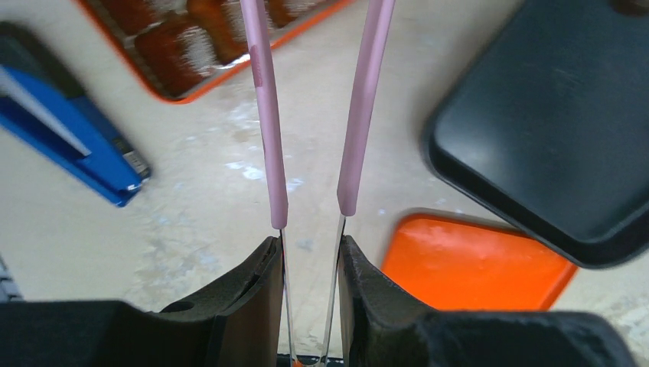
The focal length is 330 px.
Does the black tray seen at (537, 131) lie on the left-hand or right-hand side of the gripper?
right

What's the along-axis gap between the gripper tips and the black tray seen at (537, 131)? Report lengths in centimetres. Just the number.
13.2

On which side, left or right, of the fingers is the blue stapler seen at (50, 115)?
left

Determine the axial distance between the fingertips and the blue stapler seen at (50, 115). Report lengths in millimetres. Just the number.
129

